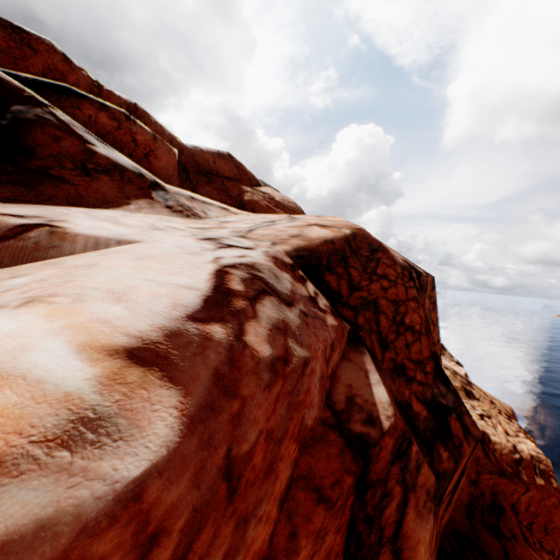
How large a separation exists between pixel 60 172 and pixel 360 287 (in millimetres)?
8135

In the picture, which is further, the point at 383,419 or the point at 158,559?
the point at 383,419

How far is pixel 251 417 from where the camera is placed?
6.98 ft

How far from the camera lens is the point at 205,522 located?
1.70 metres

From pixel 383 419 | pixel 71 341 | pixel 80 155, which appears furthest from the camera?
pixel 80 155

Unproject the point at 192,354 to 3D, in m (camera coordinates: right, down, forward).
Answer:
(-0.65, 0.56, 2.09)

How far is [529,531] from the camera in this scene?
9.58 meters

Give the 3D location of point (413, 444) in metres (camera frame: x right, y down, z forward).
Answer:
(1.95, 2.41, 4.10)

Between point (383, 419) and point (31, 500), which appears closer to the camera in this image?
point (31, 500)

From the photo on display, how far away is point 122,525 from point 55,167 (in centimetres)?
903

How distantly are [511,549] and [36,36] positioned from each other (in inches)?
1056

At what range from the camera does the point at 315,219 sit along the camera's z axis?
28.8 ft

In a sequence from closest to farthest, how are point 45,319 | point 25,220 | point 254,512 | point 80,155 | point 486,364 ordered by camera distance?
point 45,319
point 254,512
point 25,220
point 80,155
point 486,364

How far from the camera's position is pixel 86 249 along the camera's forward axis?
473 centimetres

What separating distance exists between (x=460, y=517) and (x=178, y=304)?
11.3 metres

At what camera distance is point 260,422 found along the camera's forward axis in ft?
7.39

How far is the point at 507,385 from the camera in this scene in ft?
199

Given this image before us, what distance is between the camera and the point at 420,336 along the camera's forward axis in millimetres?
6156

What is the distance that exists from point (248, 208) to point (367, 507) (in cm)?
1733

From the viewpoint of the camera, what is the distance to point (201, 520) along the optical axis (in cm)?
167

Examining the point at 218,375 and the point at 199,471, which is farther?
the point at 218,375

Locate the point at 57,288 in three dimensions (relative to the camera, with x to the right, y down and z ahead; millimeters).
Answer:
(-2150, 80, 2703)

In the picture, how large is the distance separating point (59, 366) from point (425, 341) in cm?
642
